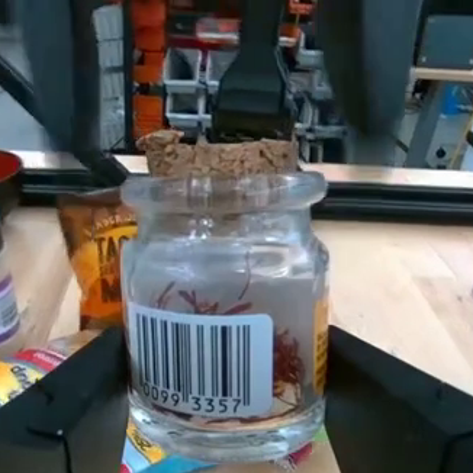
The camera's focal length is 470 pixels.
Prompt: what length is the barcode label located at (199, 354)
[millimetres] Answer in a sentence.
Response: The span of the barcode label located at (199, 354) along its longest direction is 26mm.

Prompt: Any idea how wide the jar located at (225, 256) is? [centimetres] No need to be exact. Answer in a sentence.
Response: The jar located at (225, 256) has a width of 4cm.

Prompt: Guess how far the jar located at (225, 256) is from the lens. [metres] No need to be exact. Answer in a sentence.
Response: Looking through the camera, the jar located at (225, 256) is about 0.08m away.

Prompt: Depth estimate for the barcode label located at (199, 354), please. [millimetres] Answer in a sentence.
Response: The camera sees the barcode label located at (199, 354) at a depth of 80mm.

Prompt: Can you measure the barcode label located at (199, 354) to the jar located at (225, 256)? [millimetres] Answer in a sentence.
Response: The real-world distance between the barcode label located at (199, 354) and the jar located at (225, 256) is approximately 17mm.

